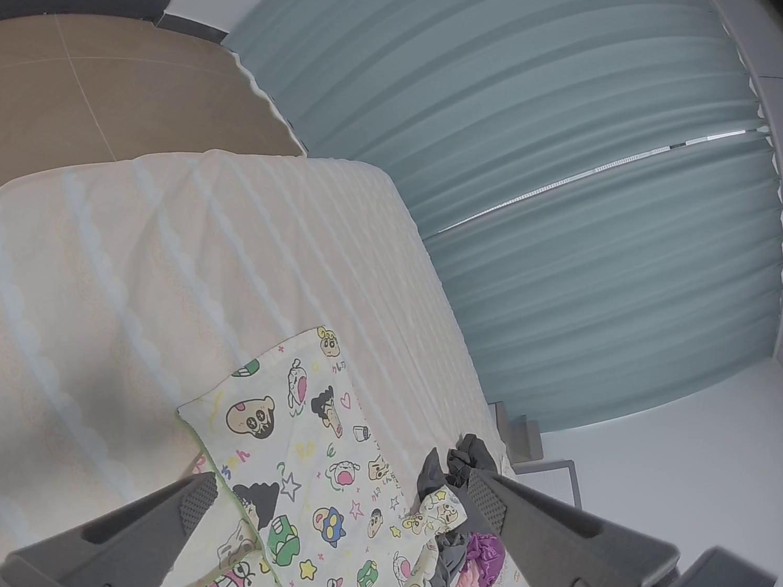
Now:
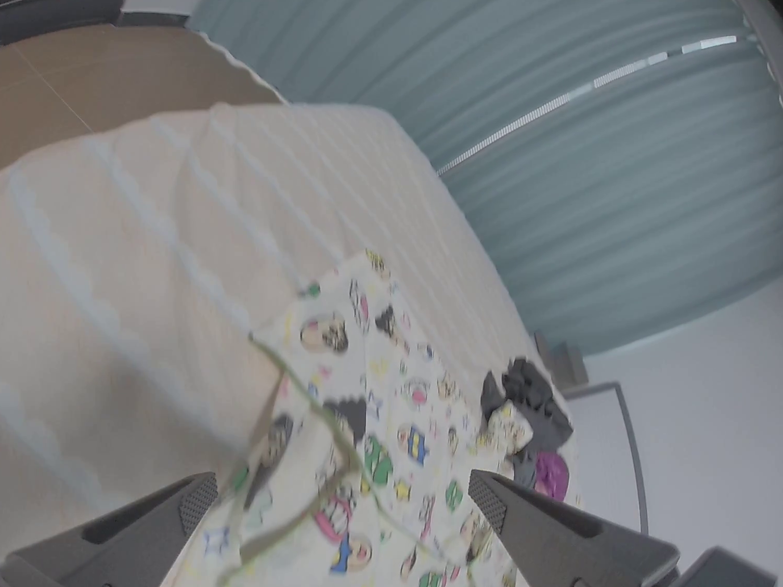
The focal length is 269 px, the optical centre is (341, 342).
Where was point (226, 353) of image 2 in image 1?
[150, 427]
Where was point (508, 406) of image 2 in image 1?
[443, 489]
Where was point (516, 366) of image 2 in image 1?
[465, 442]
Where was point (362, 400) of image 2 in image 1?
[275, 484]
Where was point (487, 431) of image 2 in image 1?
[417, 513]
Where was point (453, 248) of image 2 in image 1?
[421, 321]
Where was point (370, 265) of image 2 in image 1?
[319, 343]
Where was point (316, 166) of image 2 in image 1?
[291, 231]
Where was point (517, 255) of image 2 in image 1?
[489, 328]
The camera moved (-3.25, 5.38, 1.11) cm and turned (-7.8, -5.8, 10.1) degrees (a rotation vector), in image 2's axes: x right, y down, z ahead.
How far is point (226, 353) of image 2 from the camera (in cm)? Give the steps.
Match in image 1: (150, 427)
Lens distortion: too large to triangulate
Depth by eye ≈ 18.3 cm
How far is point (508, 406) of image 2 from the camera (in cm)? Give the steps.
Match in image 1: (443, 489)
Lens distortion: too large to triangulate
Depth by eye ≈ 46.1 cm
